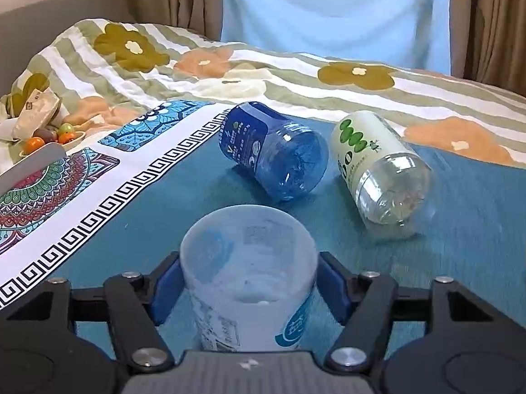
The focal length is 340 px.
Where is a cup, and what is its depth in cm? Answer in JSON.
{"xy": [247, 259], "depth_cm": 14.7}
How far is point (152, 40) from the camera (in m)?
1.365
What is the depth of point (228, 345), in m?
0.119
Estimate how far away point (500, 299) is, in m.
0.179
